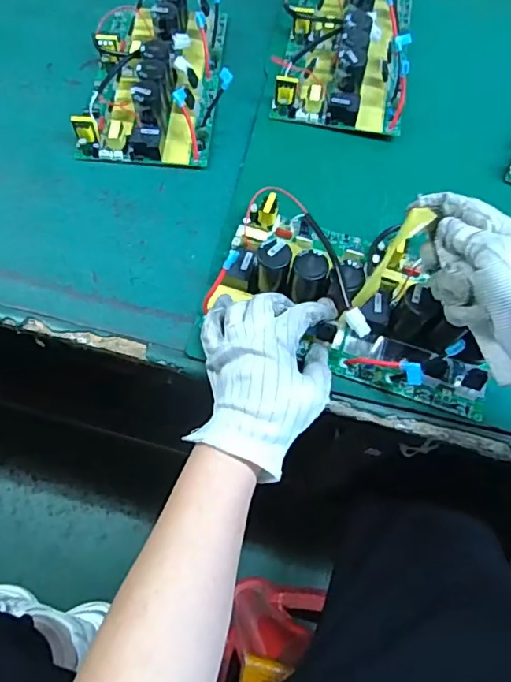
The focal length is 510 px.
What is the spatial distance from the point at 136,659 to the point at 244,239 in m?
0.319

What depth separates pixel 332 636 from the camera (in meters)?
0.500

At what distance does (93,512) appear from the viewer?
1.056 metres

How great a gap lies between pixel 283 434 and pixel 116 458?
788mm

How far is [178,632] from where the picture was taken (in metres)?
0.299

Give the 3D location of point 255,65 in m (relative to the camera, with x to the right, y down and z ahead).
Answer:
(0.000, -0.326, 0.580)

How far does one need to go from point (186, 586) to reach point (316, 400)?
0.489ft

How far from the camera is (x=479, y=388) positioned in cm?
42.2

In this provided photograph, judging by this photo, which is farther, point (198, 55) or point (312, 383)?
point (198, 55)

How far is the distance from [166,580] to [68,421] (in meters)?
0.814

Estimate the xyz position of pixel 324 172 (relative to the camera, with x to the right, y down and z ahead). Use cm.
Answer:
(7.4, -18.4, 54.5)

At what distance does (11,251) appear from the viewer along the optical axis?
0.467 m

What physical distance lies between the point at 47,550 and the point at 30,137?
842 millimetres

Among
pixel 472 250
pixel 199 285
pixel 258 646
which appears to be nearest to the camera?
pixel 472 250

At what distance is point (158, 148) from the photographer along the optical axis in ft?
1.641

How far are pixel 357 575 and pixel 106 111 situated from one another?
553 mm

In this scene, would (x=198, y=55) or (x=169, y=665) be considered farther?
(x=198, y=55)

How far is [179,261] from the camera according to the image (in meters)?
0.474

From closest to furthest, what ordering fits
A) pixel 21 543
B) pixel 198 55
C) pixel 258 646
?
pixel 198 55
pixel 258 646
pixel 21 543

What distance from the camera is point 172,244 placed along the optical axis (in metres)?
0.480

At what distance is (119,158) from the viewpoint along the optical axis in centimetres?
50.7

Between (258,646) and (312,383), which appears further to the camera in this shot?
(258,646)

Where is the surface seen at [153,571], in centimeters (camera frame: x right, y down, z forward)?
(-6.2, 13.9, 31.4)
